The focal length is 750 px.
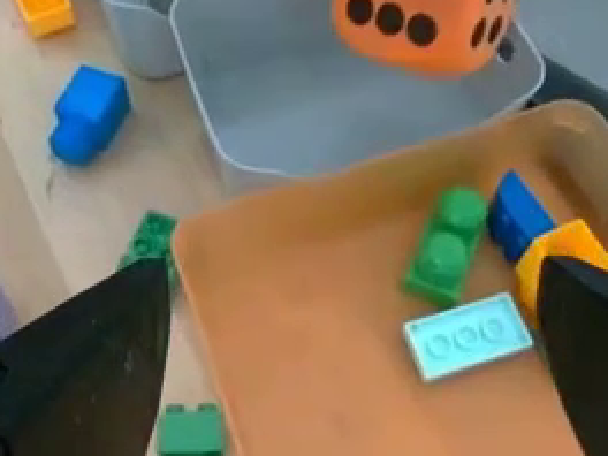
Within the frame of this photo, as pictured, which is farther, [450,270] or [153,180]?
[153,180]

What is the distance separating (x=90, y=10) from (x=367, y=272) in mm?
280

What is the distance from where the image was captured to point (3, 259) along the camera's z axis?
0.43 m

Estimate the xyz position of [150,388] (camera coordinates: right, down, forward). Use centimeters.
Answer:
(-2.0, 2.0, 9.7)

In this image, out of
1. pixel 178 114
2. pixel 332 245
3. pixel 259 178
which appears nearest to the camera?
pixel 259 178

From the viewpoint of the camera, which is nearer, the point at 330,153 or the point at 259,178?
the point at 259,178

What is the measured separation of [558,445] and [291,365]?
0.15 meters

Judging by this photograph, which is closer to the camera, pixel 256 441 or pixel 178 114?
pixel 256 441

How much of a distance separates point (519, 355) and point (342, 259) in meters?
0.11

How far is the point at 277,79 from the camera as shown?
1.651 ft

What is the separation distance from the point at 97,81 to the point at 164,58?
0.05 meters

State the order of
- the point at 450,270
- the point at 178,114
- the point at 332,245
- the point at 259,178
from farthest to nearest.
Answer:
the point at 178,114 > the point at 332,245 > the point at 450,270 > the point at 259,178

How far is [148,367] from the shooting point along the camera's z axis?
0.311 feet

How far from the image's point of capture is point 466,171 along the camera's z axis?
1.460ft

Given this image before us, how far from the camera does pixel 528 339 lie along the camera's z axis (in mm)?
414

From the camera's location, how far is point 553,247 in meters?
0.40

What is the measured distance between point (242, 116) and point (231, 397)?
183 millimetres

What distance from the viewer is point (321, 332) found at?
426 mm

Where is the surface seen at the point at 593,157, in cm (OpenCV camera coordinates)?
(16.8, -4.2, 43.5)

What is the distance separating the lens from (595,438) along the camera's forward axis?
0.09 metres

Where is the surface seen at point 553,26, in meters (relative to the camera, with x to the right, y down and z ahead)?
(0.567, -0.459, 1.665)

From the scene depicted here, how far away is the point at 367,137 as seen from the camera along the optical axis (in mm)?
487

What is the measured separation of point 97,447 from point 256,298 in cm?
35.5
